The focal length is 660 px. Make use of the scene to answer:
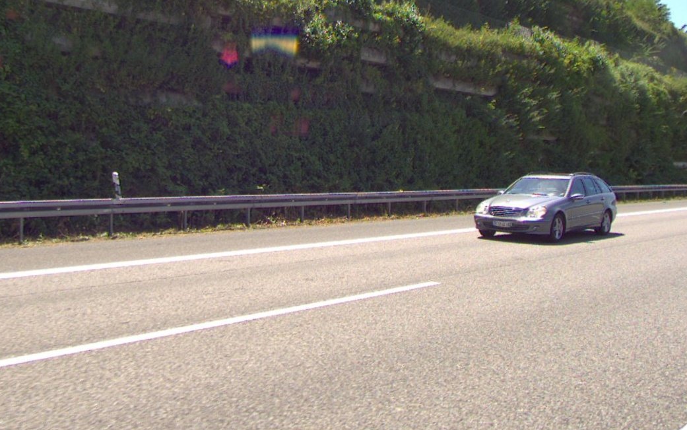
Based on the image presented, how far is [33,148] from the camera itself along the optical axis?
47.8 ft

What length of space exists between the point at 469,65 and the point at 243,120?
1464 cm

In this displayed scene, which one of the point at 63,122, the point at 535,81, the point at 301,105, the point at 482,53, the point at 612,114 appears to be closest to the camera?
the point at 63,122

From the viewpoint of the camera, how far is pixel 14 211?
11528 mm

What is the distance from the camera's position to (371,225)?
17000 mm

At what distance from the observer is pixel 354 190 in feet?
76.1

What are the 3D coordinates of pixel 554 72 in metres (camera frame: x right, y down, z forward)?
(11.07, -7.43, 37.22)

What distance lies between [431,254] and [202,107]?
9.85m

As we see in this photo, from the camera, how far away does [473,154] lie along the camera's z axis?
1177 inches

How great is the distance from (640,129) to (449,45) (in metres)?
22.3

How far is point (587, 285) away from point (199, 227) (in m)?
9.02

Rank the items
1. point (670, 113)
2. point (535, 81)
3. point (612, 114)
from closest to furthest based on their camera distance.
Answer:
point (535, 81)
point (612, 114)
point (670, 113)

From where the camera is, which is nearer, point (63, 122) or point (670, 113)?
point (63, 122)

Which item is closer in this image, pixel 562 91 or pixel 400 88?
pixel 400 88

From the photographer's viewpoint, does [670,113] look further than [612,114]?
Yes

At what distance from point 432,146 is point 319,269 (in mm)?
18262

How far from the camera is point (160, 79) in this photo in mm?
18321

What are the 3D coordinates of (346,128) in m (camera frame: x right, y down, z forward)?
(0.06, -2.97, 23.71)

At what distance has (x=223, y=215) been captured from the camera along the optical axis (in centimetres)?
1792

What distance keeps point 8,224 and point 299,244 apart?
21.0ft

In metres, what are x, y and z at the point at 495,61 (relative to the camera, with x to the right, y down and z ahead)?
(7.25, -7.25, 33.24)

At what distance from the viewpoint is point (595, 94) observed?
4141 centimetres

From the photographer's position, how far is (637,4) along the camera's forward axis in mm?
68534
